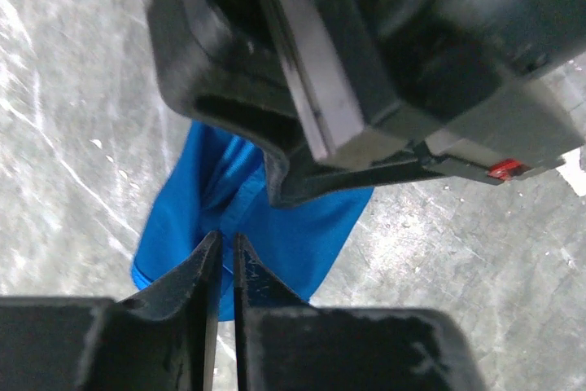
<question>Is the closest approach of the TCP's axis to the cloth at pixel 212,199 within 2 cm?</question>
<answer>yes</answer>
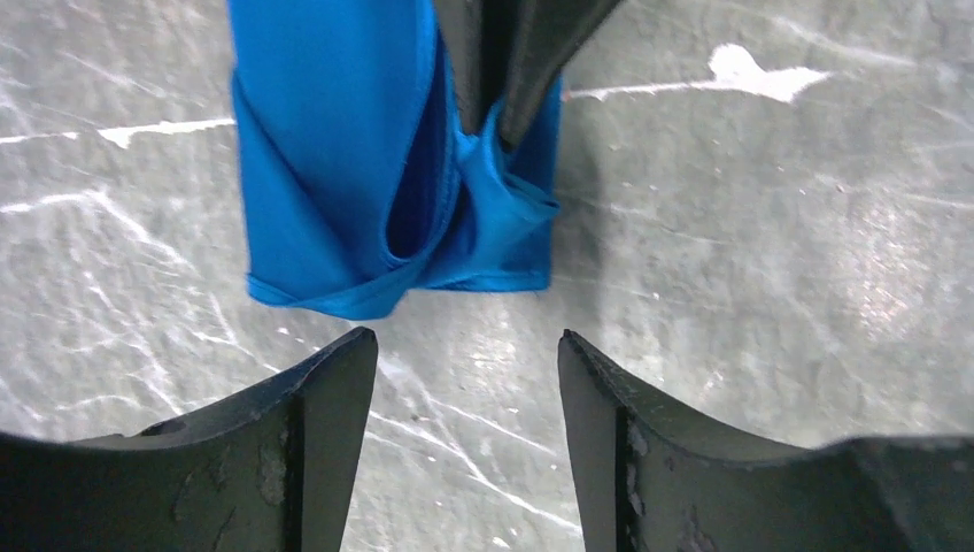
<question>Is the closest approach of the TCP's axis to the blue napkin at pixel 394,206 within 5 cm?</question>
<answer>yes</answer>
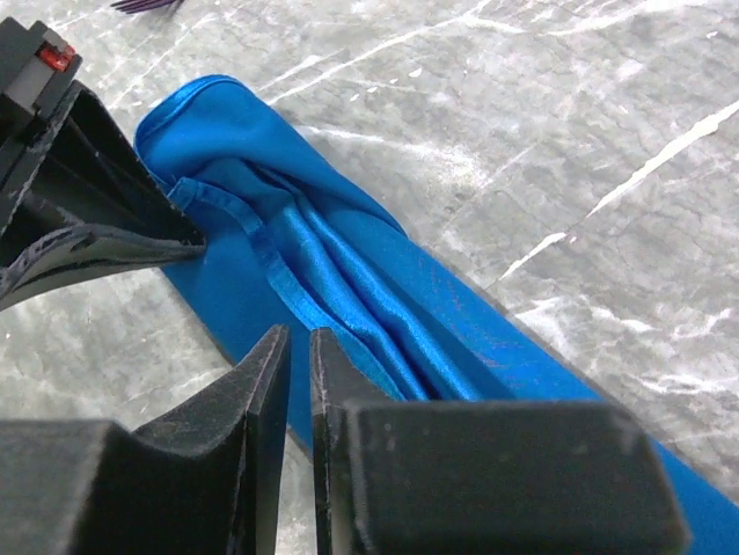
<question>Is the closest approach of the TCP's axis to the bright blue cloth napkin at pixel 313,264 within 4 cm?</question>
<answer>yes</answer>
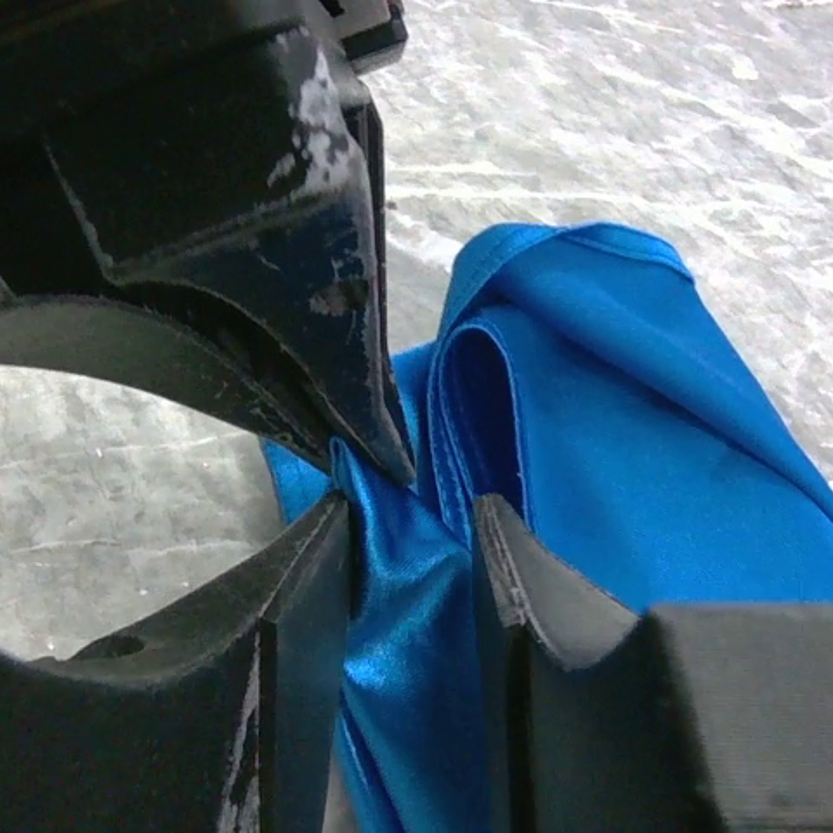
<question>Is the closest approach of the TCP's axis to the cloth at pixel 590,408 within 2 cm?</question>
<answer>no</answer>
